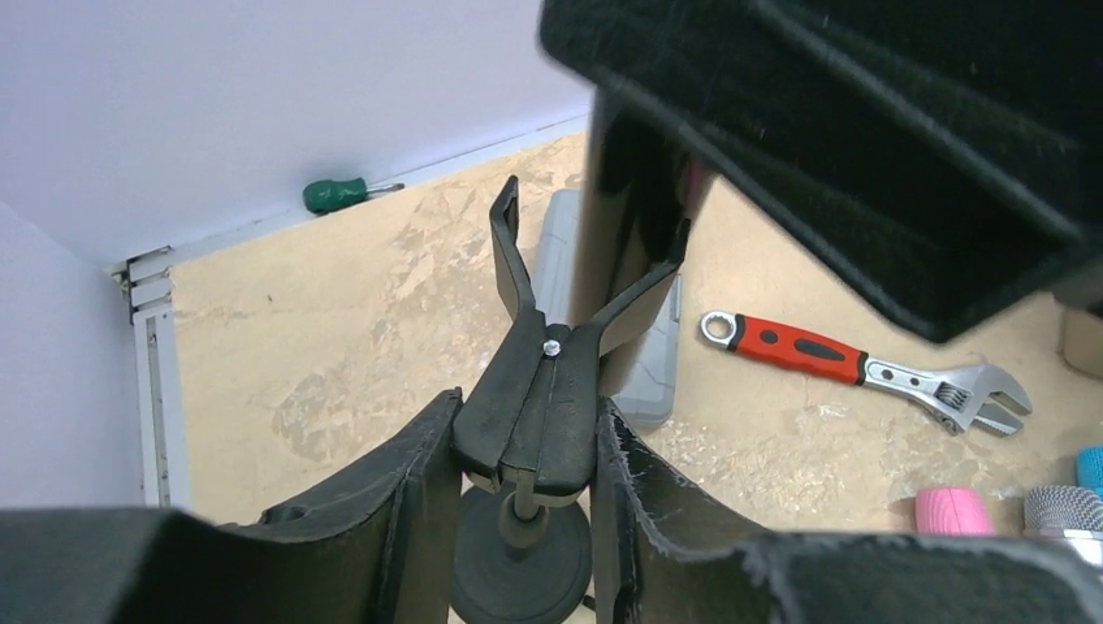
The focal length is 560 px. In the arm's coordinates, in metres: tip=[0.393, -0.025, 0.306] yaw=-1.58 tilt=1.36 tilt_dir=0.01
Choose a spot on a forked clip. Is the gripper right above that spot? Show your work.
Forked clip: pixel (541, 390)
Going straight down, the gripper lands at: (530, 408)
Error right in the image ~ 0.005 m
Error up in the image ~ -0.003 m
Image right, in the arm's axes = (cos(yaw), sin(yaw)) = (cos(-1.58), sin(-1.58)) = (-0.009, -1.000)
Image up, in the arm's axes = (-sin(yaw), cos(yaw)) = (1.000, -0.009)
Move = error right * image right + error up * image up = 0.005 * (-0.009, -1.000) + (-0.003) * (1.000, -0.009) = (-0.003, -0.005) m
Target = tip + move = (0.393, -0.025) + (-0.003, -0.005) = (0.390, -0.030) m
Length of the move = sqrt((-0.003)**2 + (-0.005)**2) = 0.006 m
Lined up (within 0.02 m)? 0.006 < 0.02, so yes
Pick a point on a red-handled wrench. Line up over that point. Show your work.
Red-handled wrench: pixel (833, 358)
Going straight down, the gripper lands at: (530, 408)
Error right in the image ~ 0.212 m
Error up in the image ~ 0.139 m
Image right, in the arm's axes = (cos(yaw), sin(yaw)) = (cos(-1.58), sin(-1.58)) = (-0.009, -1.000)
Image up, in the arm's axes = (-sin(yaw), cos(yaw)) = (1.000, -0.009)
Move = error right * image right + error up * image up = 0.212 * (-0.009, -1.000) + 0.139 * (1.000, -0.009) = (0.137, -0.213) m
Target = tip + move = (0.393, -0.025) + (0.137, -0.213) = (0.530, -0.238) m
Length of the move = sqrt(0.137**2 + (-0.213)**2) = 0.253 m
Lined up to begin with (within 0.02 m)? 0.253 >= 0.02, so no
